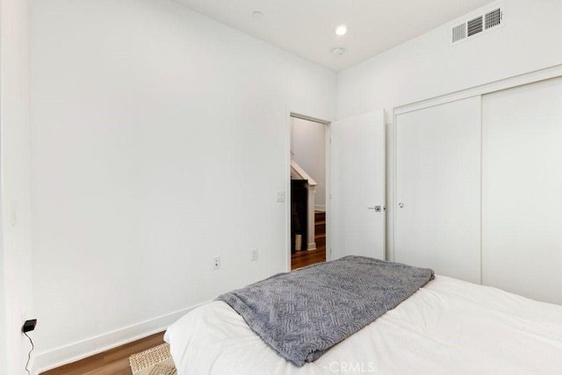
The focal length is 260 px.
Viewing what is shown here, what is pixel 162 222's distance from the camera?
85.7 inches

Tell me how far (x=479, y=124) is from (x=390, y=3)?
133 cm

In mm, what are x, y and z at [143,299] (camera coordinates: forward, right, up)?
(2086, -1100, -893)

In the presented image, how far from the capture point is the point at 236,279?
2.66 metres

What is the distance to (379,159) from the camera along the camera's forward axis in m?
2.96

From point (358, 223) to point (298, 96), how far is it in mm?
1727

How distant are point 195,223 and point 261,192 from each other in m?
0.78

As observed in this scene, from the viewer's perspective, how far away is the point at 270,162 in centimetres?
291

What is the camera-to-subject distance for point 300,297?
52.4 inches

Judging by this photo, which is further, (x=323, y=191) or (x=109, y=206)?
(x=323, y=191)

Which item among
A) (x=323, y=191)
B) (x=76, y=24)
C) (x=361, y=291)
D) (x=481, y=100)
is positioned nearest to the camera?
(x=361, y=291)

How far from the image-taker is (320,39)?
2.81 meters

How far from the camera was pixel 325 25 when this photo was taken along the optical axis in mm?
2568

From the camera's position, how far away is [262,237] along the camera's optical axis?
9.34 feet

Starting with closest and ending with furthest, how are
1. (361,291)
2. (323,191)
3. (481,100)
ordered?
(361,291), (481,100), (323,191)

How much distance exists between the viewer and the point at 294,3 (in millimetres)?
2250

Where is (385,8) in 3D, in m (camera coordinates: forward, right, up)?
(2.33, 0.94, 1.60)

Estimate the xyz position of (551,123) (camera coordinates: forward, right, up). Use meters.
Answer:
(2.02, 2.09, 0.50)

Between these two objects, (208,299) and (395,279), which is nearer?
(395,279)

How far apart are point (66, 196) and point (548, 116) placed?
3.61 m

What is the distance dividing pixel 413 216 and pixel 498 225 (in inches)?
28.2

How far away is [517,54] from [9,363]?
3724mm

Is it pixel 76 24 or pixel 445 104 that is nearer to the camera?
pixel 76 24
